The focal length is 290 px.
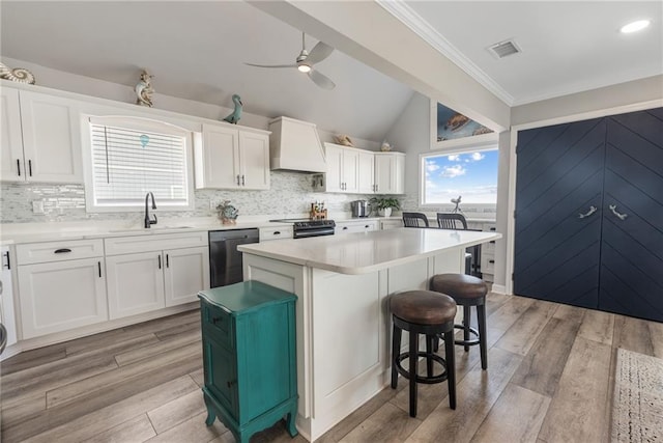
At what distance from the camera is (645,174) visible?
2896 mm

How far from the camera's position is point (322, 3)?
151 cm

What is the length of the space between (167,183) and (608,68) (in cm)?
498

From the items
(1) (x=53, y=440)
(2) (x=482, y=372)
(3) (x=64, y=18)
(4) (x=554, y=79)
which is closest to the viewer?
(1) (x=53, y=440)

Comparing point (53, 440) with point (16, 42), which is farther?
point (16, 42)

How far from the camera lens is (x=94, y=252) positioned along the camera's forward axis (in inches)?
105

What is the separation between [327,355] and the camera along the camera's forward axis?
5.11 feet

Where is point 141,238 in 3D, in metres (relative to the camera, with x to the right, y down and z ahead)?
(-1.93, 0.17, 2.93)

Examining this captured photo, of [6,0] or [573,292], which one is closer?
[6,0]

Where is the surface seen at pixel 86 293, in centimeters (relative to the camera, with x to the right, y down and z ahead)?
(-224, 65, 263)

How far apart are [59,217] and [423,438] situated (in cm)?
366

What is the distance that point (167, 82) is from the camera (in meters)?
3.41

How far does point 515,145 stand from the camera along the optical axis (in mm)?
3699

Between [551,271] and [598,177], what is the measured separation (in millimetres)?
1164

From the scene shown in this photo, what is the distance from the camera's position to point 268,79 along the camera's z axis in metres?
3.93

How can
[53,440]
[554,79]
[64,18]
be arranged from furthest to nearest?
[554,79] > [64,18] > [53,440]

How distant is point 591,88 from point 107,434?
200 inches

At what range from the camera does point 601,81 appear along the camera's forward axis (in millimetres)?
3072

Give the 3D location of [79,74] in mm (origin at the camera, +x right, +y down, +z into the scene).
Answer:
(-2618, -1527, 2990)

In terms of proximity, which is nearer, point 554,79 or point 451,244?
point 451,244

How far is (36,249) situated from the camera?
2387 millimetres

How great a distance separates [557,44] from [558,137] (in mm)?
1327

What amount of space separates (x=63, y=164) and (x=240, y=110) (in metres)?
2.00
